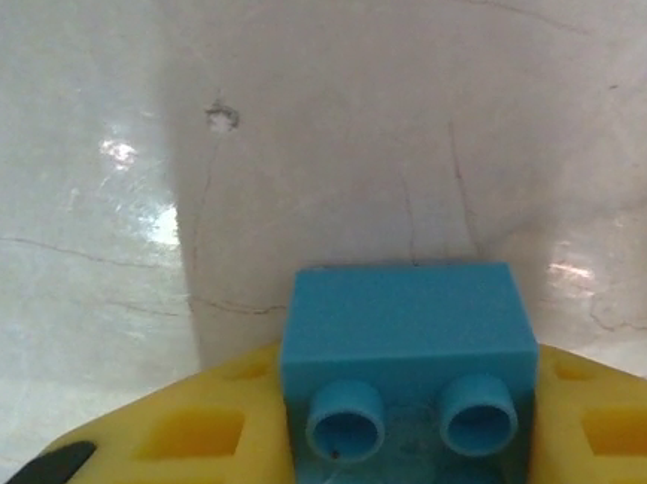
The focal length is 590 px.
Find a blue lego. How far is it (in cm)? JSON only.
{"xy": [409, 367], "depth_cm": 7.1}
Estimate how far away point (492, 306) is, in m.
0.079
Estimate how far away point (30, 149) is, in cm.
7.8
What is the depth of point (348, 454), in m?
0.072
